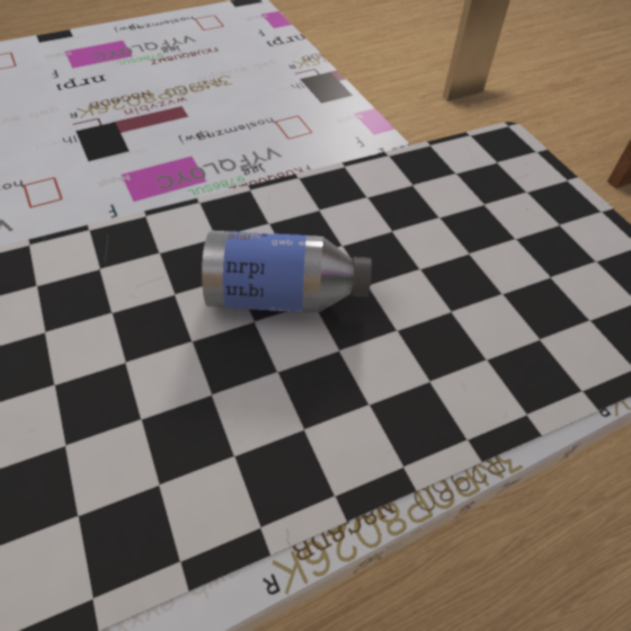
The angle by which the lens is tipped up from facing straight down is 38 degrees.
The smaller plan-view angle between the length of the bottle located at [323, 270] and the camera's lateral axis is 2 degrees.
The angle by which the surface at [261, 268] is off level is 38 degrees.
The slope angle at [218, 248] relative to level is 11 degrees.
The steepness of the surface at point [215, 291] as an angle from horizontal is 76 degrees.
